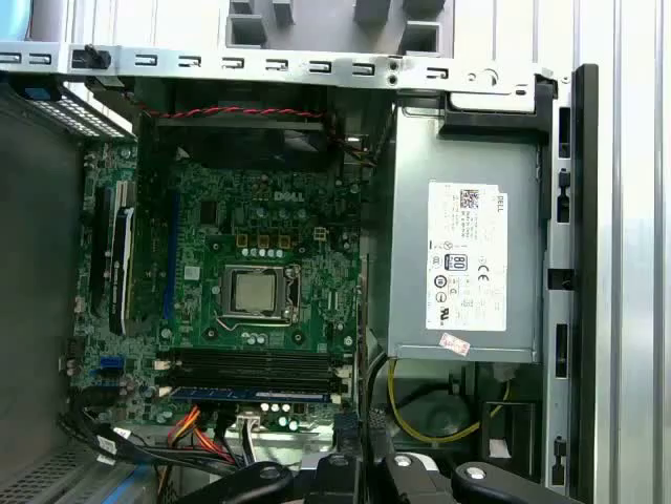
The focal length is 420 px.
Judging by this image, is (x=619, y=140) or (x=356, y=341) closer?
(x=356, y=341)

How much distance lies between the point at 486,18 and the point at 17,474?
1.774 ft

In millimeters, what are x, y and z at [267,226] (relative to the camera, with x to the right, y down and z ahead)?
(-57, -26, 361)

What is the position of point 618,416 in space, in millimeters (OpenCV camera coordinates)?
(257, 144, 372)

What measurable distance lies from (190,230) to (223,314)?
79 mm

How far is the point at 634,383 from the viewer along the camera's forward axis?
0.374 meters

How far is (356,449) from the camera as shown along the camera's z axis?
4.67 inches

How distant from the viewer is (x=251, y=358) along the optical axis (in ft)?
1.152

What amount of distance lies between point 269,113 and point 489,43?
27.3cm

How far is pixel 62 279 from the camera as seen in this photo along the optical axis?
13.48 inches

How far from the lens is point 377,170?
1.018ft

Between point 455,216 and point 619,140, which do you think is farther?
point 619,140

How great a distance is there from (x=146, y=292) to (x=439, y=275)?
216 mm

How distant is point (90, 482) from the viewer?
0.956 ft

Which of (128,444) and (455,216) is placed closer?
(455,216)

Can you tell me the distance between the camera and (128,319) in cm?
29.2

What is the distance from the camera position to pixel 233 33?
0.350 meters

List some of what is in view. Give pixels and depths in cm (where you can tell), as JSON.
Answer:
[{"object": "blue strip", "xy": [253, 395], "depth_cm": 34.2}, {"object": "loose cables", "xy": [186, 423]}, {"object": "motherboard", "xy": [263, 232], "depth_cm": 36.1}, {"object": "CPU socket", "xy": [257, 293], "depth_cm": 35.3}]
